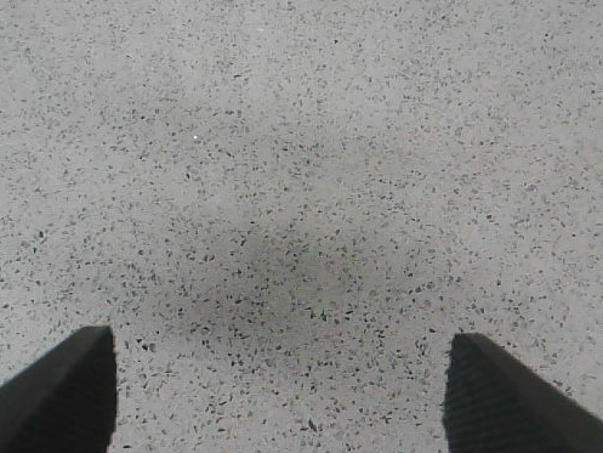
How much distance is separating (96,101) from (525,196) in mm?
241

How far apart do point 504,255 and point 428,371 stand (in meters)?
0.072

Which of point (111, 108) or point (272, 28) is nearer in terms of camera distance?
point (111, 108)

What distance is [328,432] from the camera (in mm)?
266

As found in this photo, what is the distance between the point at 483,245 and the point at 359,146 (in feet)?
0.275

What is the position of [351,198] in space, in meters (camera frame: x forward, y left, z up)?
(0.315, -0.026, 0.015)

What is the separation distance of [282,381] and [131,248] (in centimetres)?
10.1

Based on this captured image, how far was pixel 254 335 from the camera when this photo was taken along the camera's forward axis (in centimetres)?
28.4

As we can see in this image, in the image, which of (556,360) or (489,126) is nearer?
(556,360)

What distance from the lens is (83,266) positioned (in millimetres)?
296

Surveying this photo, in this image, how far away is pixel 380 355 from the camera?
0.923 feet

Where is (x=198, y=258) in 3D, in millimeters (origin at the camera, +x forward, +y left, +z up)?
(299, 52, -16)

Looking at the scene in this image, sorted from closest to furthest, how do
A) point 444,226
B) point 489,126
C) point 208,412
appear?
point 208,412
point 444,226
point 489,126

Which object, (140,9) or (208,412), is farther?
(140,9)

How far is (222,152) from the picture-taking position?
32.5 centimetres

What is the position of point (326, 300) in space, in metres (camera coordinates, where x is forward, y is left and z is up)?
(0.292, -0.012, -0.036)

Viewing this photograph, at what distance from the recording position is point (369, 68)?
0.350 m

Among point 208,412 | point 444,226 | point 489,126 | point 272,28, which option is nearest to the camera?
point 208,412

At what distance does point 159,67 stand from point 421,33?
15.7cm

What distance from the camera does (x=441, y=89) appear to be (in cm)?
34.5

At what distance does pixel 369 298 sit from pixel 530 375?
7.69 inches

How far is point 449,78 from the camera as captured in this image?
34.8cm

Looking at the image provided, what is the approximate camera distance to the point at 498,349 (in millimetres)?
108
